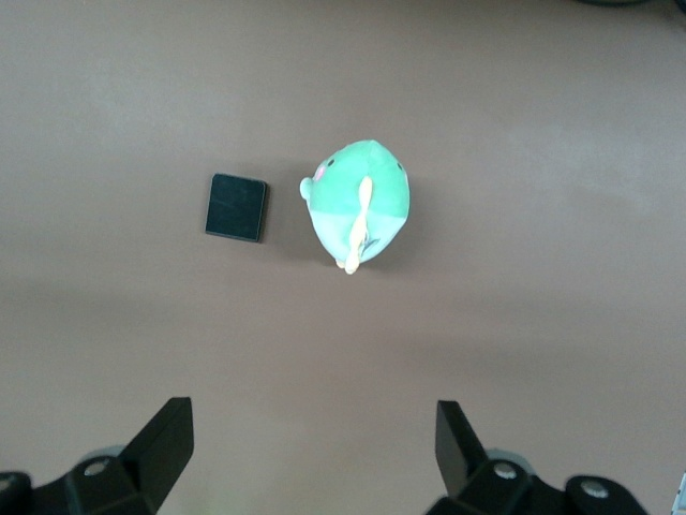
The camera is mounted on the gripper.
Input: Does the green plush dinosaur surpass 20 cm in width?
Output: no
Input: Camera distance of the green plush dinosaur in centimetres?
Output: 39.1
